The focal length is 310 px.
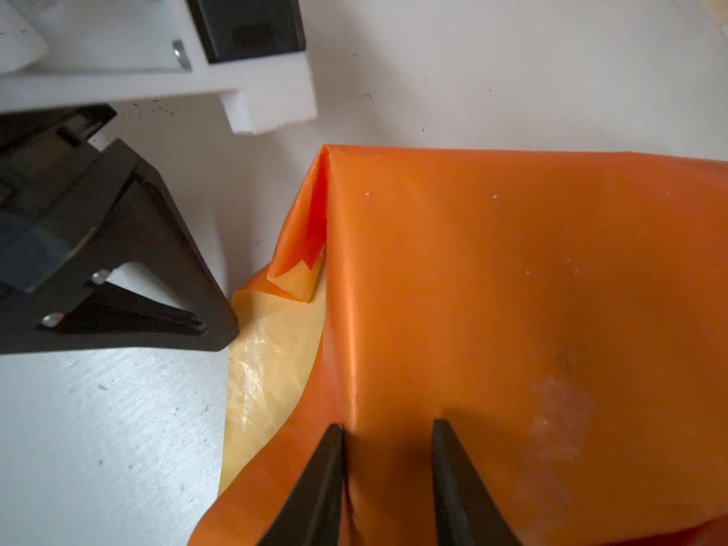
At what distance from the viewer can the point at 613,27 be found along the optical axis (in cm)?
22.8

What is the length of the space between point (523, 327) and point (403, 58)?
18.8cm

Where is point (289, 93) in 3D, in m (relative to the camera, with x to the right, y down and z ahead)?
(-0.022, -0.050, 0.092)

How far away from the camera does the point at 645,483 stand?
0.10m

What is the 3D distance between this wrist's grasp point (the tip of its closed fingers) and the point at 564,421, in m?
0.06

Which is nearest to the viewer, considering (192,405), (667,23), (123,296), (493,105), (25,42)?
(25,42)

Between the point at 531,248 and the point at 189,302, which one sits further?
the point at 189,302

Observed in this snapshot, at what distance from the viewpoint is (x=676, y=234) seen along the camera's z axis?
11.7 cm

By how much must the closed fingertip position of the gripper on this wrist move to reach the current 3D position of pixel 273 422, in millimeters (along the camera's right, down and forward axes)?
(-52, 24, 67)

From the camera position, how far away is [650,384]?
0.10 m

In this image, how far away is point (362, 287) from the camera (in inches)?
3.82

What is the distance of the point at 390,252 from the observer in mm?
101

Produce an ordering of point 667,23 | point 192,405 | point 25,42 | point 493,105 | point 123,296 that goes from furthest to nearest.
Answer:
point 667,23 → point 493,105 → point 192,405 → point 123,296 → point 25,42

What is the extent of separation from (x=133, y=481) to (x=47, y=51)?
164mm

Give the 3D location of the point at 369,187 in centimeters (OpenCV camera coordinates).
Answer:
(0.2, -2.8, 10.5)

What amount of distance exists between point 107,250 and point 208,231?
70 millimetres

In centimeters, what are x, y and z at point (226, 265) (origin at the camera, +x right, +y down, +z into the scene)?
(-7.4, -0.4, 17.3)

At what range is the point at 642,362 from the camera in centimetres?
10.4

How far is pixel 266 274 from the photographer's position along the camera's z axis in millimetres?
172

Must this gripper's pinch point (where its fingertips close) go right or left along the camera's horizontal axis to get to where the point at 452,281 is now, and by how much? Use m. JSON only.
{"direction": "right", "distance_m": 0.024}

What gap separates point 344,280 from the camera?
3.87 inches

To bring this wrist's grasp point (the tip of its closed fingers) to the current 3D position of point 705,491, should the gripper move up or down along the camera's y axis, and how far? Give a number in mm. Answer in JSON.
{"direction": "down", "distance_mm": 21}

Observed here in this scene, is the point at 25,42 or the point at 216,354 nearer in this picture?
the point at 25,42

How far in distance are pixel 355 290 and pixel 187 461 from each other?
0.427ft

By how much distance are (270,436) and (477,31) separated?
281mm

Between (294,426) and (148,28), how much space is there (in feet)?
0.50

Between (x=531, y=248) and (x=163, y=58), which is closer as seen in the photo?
(x=163, y=58)
